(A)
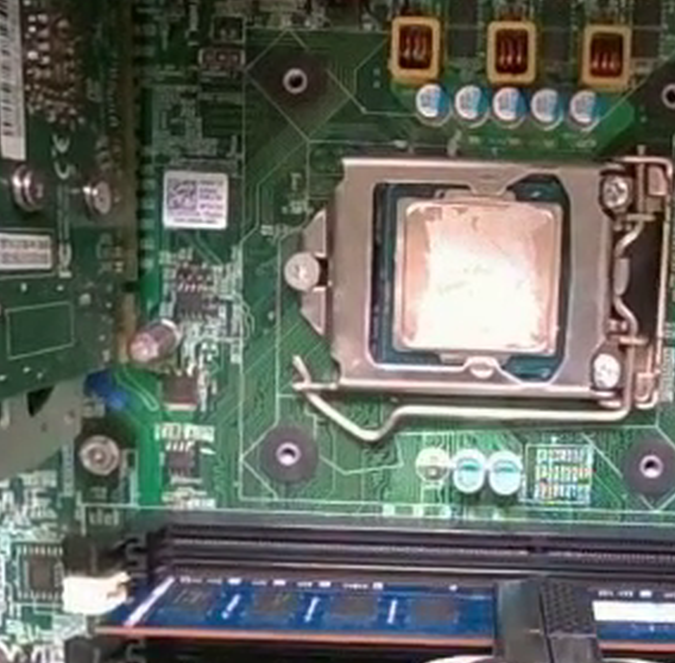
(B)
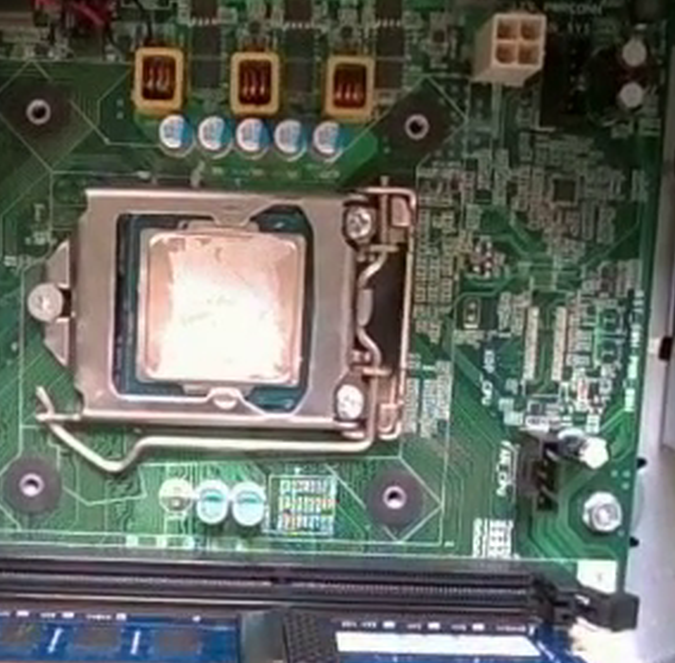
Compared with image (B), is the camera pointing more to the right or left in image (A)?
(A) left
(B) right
A

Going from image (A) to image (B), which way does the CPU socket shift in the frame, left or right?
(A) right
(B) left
B

